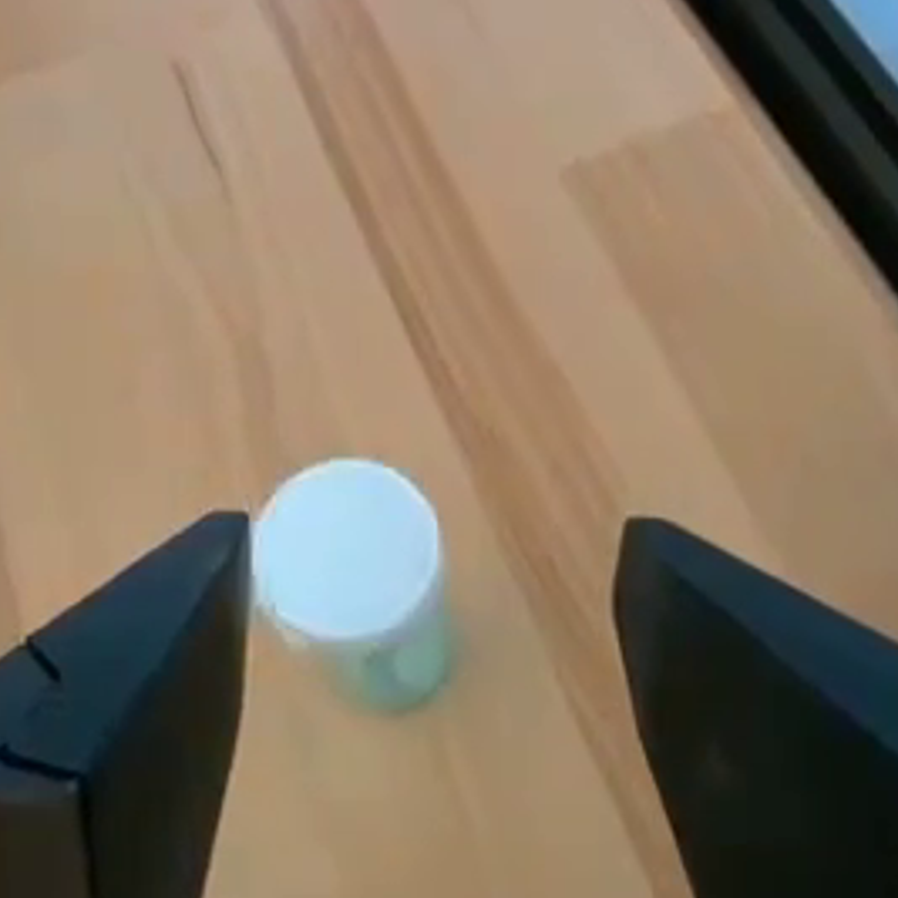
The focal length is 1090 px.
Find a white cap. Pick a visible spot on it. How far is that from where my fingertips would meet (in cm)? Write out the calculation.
Where the fingertips would meet: at (440, 573), depth ≈ 11.0 cm
White cap: at (348, 529), depth ≈ 15.3 cm
Forward = object depth − fingertip depth = 15.3 − 11.0 = 4.3 cm
Right of the fingertips ≈ -0.9 cm
Down from the fingertips ≈ 0.2 cm
Distance = √(forward² + right² + down²) = √(4.3² + (-0.9)² + 0.2²) = 4.4 cm
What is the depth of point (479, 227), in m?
0.24
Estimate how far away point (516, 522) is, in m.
0.21
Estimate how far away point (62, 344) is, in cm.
24.7
